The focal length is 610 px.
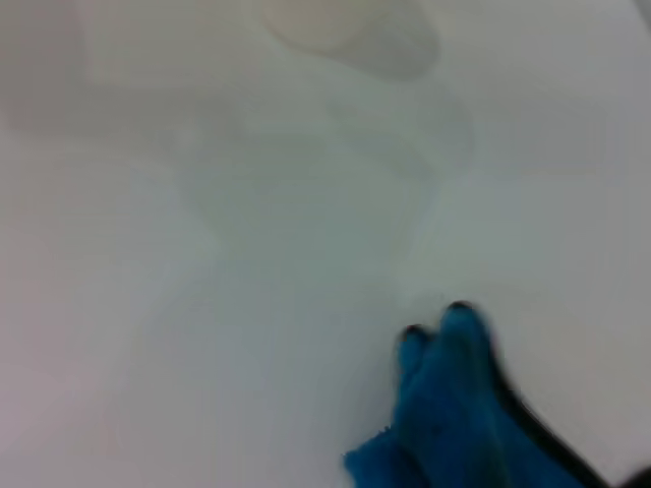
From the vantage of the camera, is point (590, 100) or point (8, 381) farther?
point (590, 100)

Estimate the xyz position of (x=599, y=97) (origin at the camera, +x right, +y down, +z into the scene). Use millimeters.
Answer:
(128, -71, 298)

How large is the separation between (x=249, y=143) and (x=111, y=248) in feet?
0.215

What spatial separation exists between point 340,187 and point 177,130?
6.7 centimetres

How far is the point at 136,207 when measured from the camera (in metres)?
0.224

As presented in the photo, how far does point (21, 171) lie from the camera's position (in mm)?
212

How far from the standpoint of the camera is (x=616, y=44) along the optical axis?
31.0 centimetres

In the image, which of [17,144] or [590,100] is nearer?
[17,144]

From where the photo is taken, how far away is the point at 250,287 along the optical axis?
0.749ft

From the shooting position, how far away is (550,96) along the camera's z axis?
0.293 m

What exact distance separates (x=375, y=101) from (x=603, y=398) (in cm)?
15.1

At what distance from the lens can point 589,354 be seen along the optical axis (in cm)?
24.4

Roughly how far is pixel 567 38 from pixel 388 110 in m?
0.103

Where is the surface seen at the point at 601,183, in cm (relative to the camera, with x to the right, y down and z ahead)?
(12.1, -2.8, 28.0)

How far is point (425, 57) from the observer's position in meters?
0.282

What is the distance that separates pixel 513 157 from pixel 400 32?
0.075 m

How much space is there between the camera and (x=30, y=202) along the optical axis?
21.1 centimetres

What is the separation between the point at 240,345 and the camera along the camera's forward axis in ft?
0.728

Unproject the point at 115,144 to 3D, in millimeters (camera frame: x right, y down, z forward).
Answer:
(-79, -37, 225)

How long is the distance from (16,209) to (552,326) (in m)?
0.202
